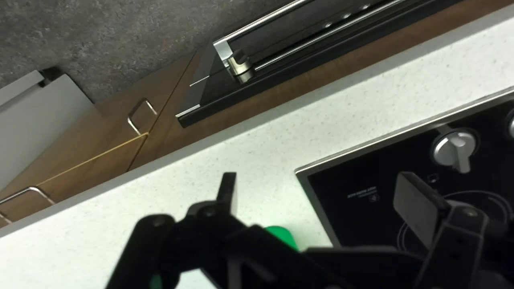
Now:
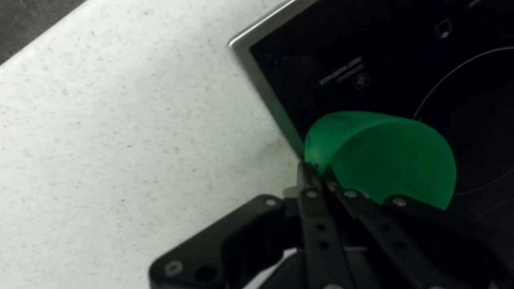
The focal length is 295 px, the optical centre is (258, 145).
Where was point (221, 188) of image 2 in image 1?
hidden
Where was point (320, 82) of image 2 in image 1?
[348, 196]
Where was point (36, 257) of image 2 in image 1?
hidden
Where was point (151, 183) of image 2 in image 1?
hidden
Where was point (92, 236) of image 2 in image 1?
hidden
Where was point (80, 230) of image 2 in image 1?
hidden
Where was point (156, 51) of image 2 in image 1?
[251, 170]
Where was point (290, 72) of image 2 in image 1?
[329, 189]
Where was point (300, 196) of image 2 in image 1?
on the gripper
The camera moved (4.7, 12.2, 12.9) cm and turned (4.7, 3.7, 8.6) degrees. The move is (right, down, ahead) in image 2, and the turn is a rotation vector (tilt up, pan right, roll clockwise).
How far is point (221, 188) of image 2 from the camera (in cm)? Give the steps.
Same point in image 1: hidden, so can't triangulate
Estimated depth ≈ 25.9 cm
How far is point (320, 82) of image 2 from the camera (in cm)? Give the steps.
Same point in image 1: (348, 196)
Lens distortion: small
Without the rotation = (348, 196) rotated by (-4.7, -3.7, -8.6) degrees = (337, 207)
Shift in y = 207 - 82 = 125 px
Pixels from centre = 207 - 145 = 62 px
Depth = (focal length × move down - pixels from centre × move ahead) / shift = (295 × 12.2 - 62 × 12.9) / 125 = (3599 - 799.8) / 125 = 2799.2 / 125 = 22.4 cm
